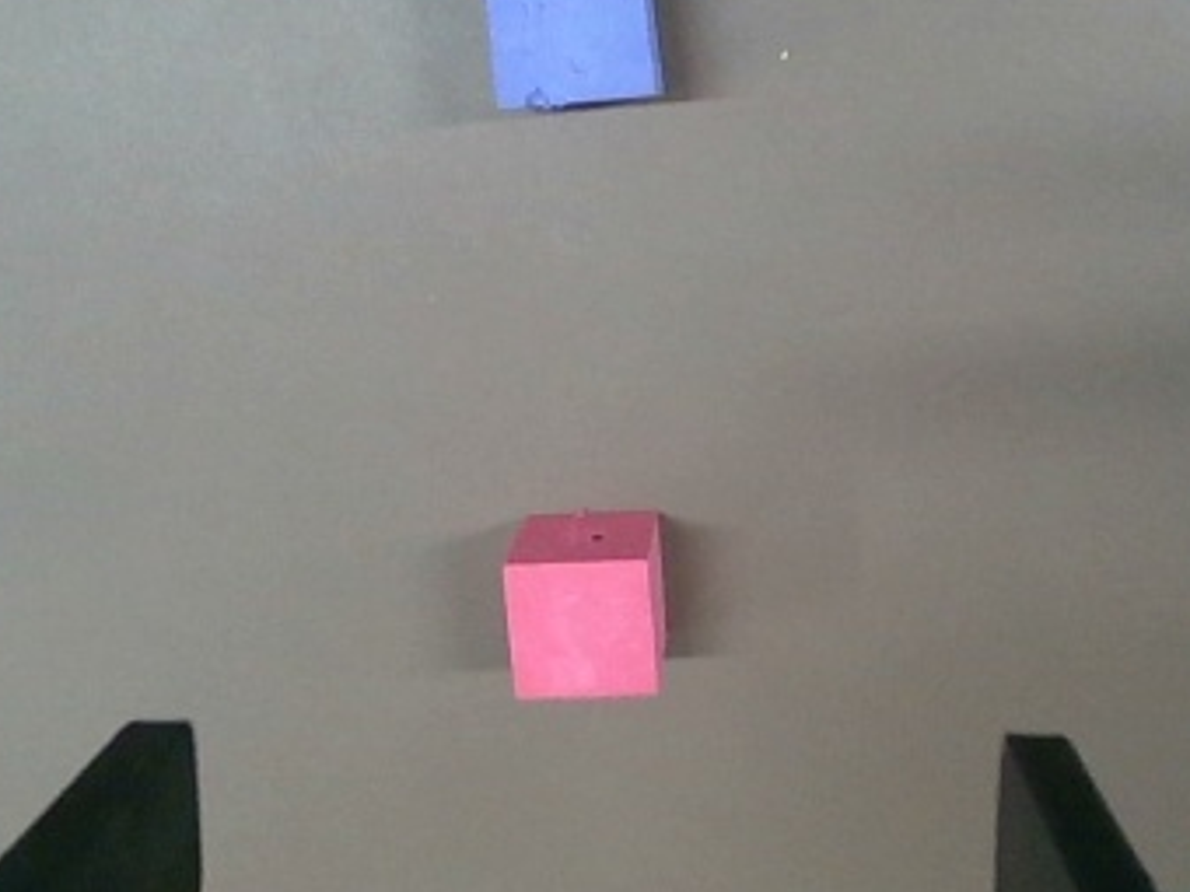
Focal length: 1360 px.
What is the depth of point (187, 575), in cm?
61.7
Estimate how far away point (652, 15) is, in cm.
52.0
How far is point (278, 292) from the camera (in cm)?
59.3
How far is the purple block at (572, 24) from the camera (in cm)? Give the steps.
Physical span ≈ 6.1 cm
Edge pixels: (492, 33), (652, 17)
Apparent span = √((652 − 492)² + (33 − 17)²) = 161 px
Depth = focal length × physical span / apparent span = 1360 × 6.1 / 161 = 51.5 cm
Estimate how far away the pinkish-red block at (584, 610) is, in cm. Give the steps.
Physical span ≈ 7.9 cm
Edge pixels: (584, 512), (584, 694)
Apparent span = 694 − 512 = 182 px
Depth = focal length × physical span / apparent span = 1360 × 7.9 / 182 = 59.0 cm
